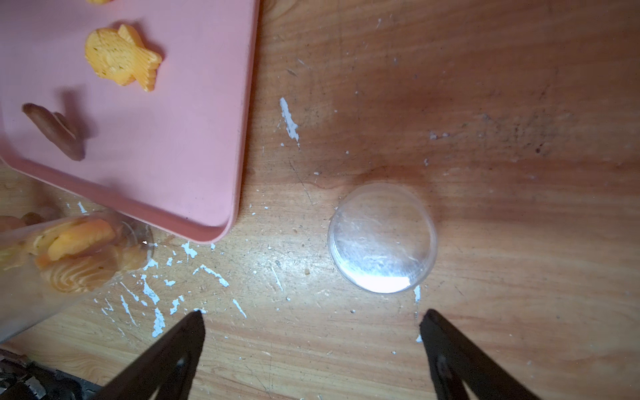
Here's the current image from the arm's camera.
Query: For alignment with the tray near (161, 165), is a rightward move of the end effector required? Write 1 for yes and 0 for no.
Result: 0
Query: What is the distance between the camera and the tray, in metres? No need to be exact. Leave out the unit.
Result: 0.19
